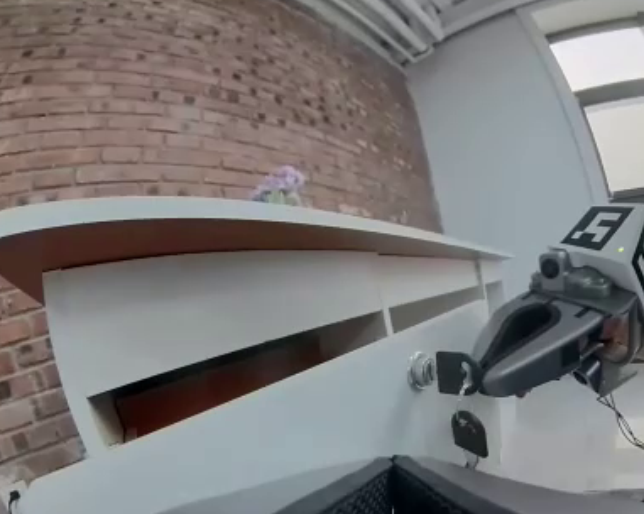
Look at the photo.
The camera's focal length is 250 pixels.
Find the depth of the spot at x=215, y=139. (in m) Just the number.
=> 0.923
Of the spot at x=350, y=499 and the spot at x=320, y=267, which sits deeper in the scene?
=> spot at x=320, y=267
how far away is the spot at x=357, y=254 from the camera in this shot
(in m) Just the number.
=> 0.310
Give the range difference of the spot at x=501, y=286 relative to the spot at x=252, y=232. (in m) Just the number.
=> 0.690
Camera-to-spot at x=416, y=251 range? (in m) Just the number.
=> 0.376
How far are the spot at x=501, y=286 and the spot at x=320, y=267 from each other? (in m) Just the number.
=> 0.949
